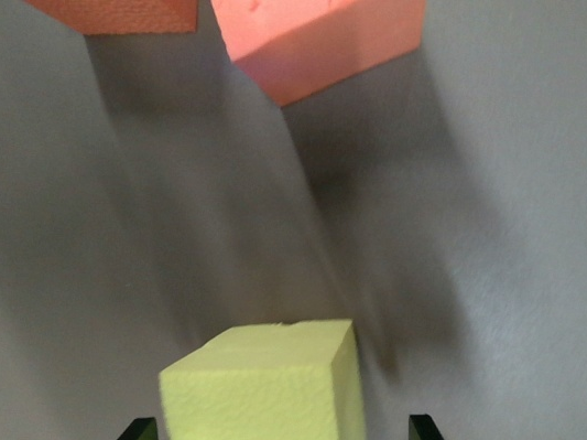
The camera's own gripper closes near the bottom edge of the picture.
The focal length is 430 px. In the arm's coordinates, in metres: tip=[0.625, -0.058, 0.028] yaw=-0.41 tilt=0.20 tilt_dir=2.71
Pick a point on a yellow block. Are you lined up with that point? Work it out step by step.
Yellow block: at (264, 418)
Where the gripper would land: (284, 421)
Gap right in the picture ≈ 0.002 m
Gap up in the picture ≈ 0.016 m
Picture right, in the arm's axes = (cos(yaw), sin(yaw)) = (cos(-0.41), sin(-0.41)) = (0.917, -0.399)
Picture up, in the arm's axes = (-sin(yaw), cos(yaw)) = (0.399, 0.917)
Move = gap right * picture right + gap up * picture up = 0.002 * (0.917, -0.399) + 0.016 * (0.399, 0.917) = (0.008, 0.014) m
Goal = tip + move = (0.625, -0.058) + (0.008, 0.014) = (0.633, -0.044) m
Length of the move = sqrt(0.008^2 + 0.014^2) = 0.016 m
Lined up (within 0.02 m)? 0.016 < 0.02, so yes
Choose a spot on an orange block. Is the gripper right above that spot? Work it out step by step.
Orange block: at (296, 46)
Where the gripper would land: (284, 421)
Gap right in the picture ≈ 0.009 m
Gap up in the picture ≈ 0.133 m
Picture right, in the arm's axes = (cos(yaw), sin(yaw)) = (cos(-0.41), sin(-0.41)) = (0.917, -0.399)
Picture up, in the arm's axes = (-sin(yaw), cos(yaw)) = (0.399, 0.917)
Move = gap right * picture right + gap up * picture up = 0.009 * (0.917, -0.399) + 0.133 * (0.399, 0.917) = (0.061, 0.118) m
Goal = tip + move = (0.625, -0.058) + (0.061, 0.118) = (0.686, 0.060) m
Length of the move = sqrt(0.061^2 + 0.118^2) = 0.133 m
Lined up (within 0.02 m)? 0.133 >= 0.02, so no
